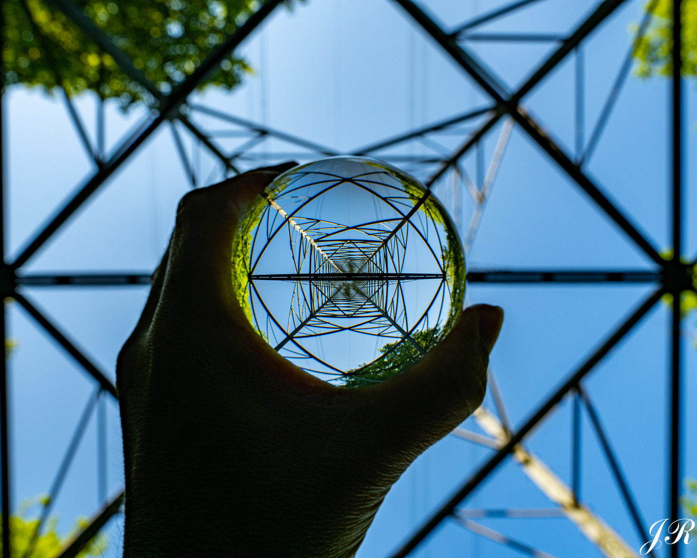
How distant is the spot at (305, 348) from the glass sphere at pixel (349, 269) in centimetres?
3.1 cm

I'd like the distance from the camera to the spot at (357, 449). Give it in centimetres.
16.1 cm

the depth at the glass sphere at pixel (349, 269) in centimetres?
14.8 cm

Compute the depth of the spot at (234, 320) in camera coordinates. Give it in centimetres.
17.6 cm

